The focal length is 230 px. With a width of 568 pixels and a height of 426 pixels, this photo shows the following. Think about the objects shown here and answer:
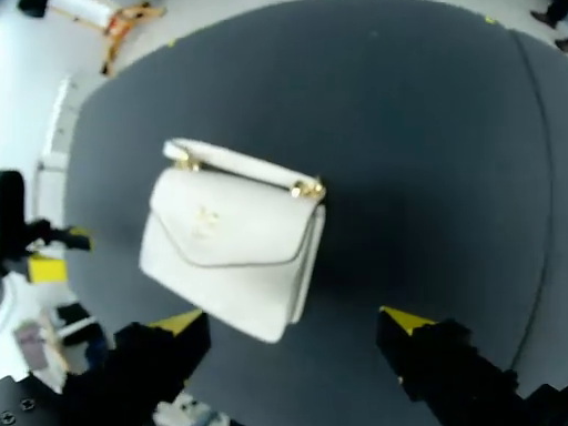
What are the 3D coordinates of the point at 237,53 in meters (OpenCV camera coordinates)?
(-0.070, -0.237, 0.287)

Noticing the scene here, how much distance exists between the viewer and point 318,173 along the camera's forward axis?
23.8 cm

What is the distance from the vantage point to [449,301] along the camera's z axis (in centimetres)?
18.1

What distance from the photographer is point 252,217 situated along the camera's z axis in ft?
0.66

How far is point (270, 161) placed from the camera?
25.9 cm

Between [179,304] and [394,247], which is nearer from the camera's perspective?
[394,247]

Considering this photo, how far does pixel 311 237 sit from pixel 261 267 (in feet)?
0.18

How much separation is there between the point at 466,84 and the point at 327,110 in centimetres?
17.1

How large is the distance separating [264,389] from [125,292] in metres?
0.32

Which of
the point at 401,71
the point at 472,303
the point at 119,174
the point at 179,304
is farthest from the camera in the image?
the point at 119,174

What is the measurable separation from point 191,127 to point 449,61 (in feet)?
1.16

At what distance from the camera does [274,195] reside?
0.664ft

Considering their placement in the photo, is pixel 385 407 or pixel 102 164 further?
pixel 102 164

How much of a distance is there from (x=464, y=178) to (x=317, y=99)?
0.583ft

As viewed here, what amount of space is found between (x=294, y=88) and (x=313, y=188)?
0.424 ft

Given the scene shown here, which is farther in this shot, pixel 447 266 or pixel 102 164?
pixel 102 164

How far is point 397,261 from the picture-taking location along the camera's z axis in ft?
0.67

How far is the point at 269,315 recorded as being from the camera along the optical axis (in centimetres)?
19.3

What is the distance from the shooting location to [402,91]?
20.6 cm

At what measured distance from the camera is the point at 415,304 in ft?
0.64

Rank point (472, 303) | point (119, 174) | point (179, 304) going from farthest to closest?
point (119, 174), point (179, 304), point (472, 303)

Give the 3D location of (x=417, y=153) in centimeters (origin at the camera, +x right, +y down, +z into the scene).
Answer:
(13.1, -6.0, 20.1)

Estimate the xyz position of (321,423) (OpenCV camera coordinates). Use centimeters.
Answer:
(4.7, 28.3, 22.1)
